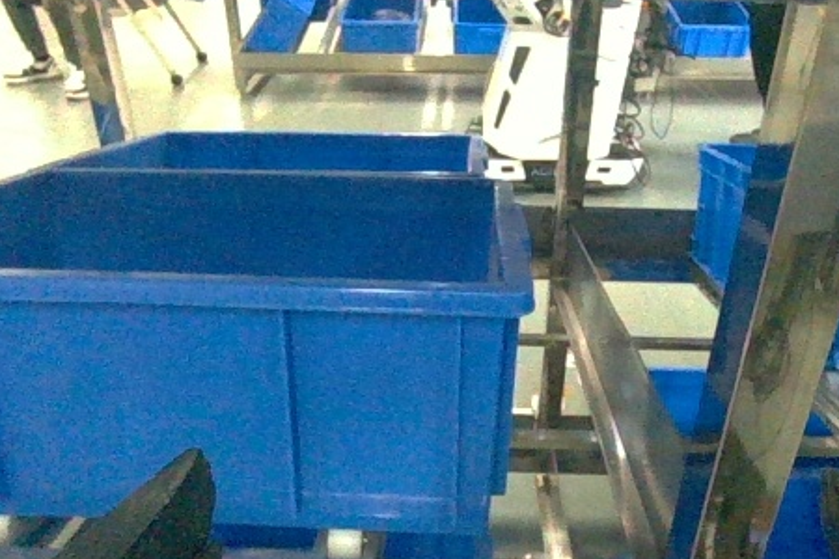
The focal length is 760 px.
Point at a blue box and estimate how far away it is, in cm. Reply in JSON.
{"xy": [394, 153], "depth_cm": 99.6}
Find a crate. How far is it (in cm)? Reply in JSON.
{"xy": [310, 327], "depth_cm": 42.4}
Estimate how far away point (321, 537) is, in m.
0.489
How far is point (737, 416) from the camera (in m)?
0.344
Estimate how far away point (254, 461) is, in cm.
45.8
